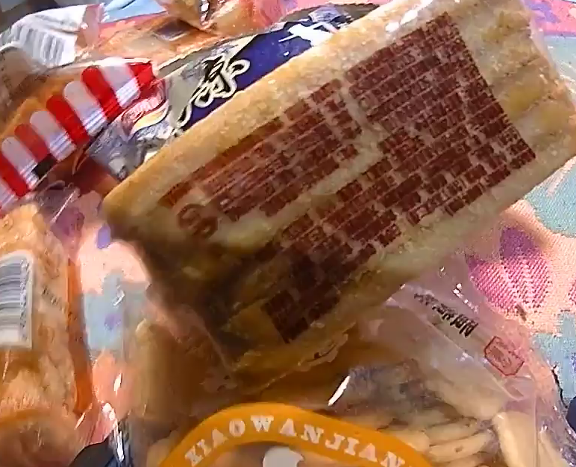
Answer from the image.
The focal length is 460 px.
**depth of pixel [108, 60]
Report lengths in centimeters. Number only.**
14.0

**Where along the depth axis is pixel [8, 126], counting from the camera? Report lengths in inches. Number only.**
5.3

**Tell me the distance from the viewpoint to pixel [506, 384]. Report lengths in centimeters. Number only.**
7.0

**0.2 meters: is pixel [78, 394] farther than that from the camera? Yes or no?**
no

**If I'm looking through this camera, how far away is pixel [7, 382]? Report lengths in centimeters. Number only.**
9.0

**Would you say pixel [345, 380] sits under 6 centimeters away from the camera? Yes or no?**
no

